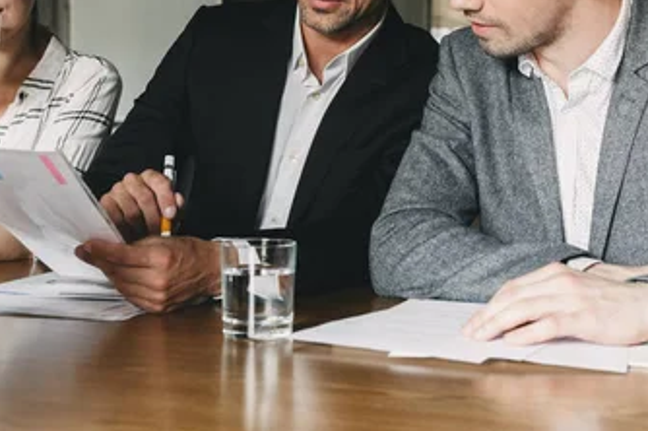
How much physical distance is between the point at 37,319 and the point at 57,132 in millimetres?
855

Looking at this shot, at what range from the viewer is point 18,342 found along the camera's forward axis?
1.17 metres

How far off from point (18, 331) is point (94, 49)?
451 centimetres

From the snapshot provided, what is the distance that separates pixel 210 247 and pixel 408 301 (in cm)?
25

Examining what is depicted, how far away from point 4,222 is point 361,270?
1.66 ft

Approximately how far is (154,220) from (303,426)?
28.8 inches

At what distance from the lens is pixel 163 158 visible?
195cm

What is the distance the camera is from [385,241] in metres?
1.52

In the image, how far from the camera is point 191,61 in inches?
80.7

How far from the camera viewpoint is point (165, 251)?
1309 millimetres

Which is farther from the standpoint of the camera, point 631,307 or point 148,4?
point 148,4

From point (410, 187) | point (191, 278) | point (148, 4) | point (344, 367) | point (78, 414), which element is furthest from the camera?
point (148, 4)

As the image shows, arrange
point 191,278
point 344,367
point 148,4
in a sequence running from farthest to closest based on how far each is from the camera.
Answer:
point 148,4 → point 191,278 → point 344,367

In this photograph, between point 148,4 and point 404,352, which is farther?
point 148,4

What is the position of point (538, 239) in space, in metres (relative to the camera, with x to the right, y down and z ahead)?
(0.30, 0.03, 1.66)

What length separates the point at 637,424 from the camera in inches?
35.1

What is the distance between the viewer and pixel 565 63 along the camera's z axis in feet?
5.48

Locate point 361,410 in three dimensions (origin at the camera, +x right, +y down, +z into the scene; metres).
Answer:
(0.03, 0.15, 0.92)

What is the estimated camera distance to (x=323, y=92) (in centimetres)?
204

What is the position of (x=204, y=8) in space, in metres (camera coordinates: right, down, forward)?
(-0.22, -0.38, 2.12)

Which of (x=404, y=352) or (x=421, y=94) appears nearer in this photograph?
(x=404, y=352)

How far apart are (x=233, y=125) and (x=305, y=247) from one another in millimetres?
486

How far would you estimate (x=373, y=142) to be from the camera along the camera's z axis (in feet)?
6.29
